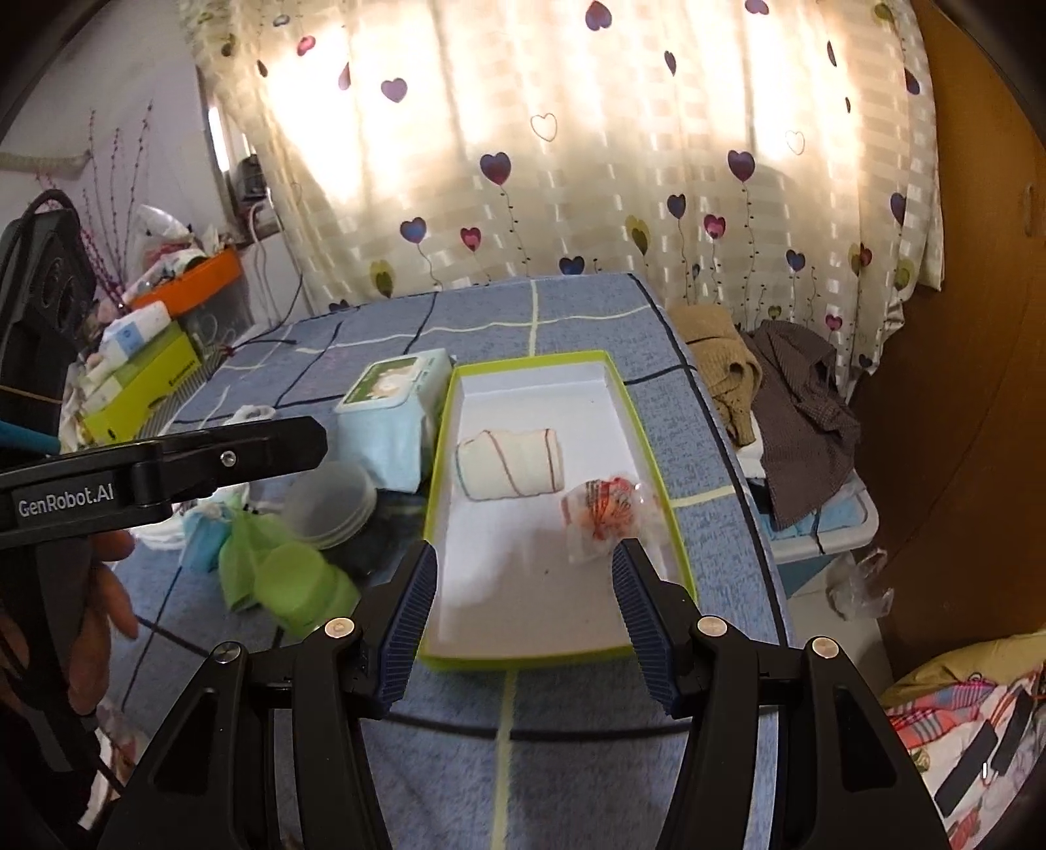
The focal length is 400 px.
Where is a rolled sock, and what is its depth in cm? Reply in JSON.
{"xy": [514, 463], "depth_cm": 27.2}
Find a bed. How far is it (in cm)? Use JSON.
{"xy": [576, 752], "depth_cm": 16.3}
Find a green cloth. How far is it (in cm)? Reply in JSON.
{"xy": [288, 576], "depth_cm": 20.1}
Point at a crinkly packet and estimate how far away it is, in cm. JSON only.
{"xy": [605, 517], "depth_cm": 24.2}
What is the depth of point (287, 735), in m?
0.172
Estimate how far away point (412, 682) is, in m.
0.202
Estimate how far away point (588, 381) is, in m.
0.400
